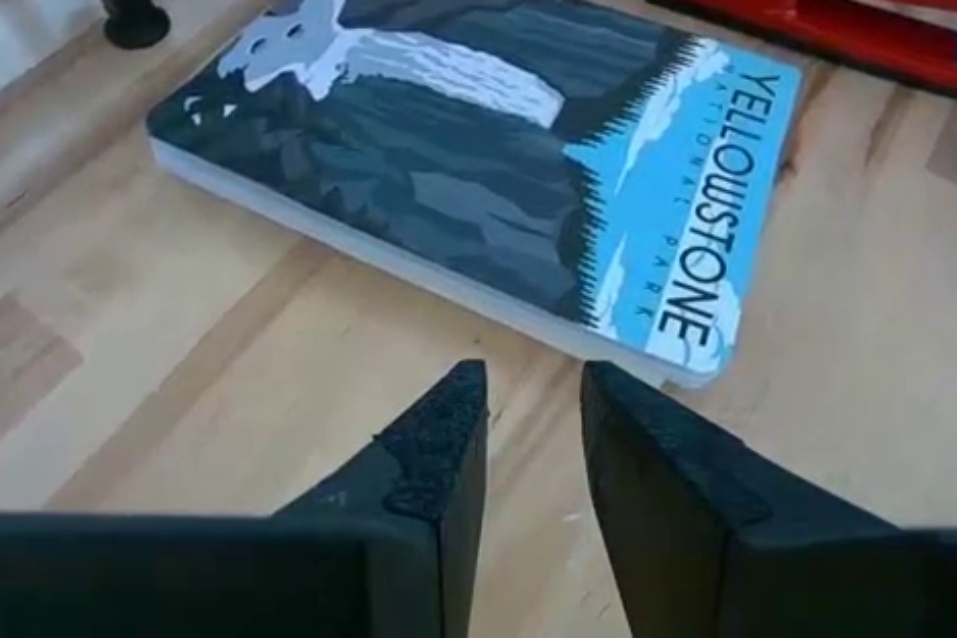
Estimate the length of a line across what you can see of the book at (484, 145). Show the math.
Real span ≈ 21.3 cm
Opposite edges: (216, 56), (758, 236)
Span in the image = √((758 − 216)² + (236 − 56)²) = 571 px
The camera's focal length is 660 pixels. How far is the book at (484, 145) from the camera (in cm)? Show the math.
Depth = focal length × real span / span in the image = 660 × 21.3 / 571 = 24.6 cm
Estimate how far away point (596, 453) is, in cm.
8.0
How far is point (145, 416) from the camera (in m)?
0.22
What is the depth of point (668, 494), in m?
0.06
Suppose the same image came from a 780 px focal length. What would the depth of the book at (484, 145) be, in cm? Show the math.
Depth = focal length × real span / span in the image = 780 × 21.3 / 571 = 29.1 cm
